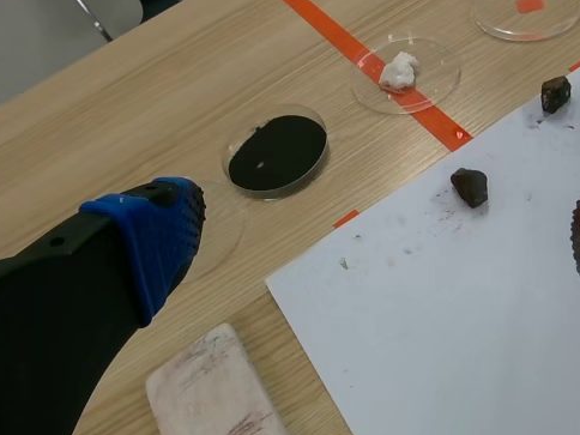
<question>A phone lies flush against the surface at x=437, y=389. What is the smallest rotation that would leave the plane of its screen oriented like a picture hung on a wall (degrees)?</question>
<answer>89°</answer>
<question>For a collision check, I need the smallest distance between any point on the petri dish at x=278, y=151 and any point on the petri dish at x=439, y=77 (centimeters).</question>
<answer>3.4 cm</answer>
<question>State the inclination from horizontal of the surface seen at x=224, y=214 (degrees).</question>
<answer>2°</answer>
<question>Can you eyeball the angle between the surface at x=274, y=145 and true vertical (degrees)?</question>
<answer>88°</answer>
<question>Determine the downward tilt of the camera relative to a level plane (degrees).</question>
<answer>53°</answer>
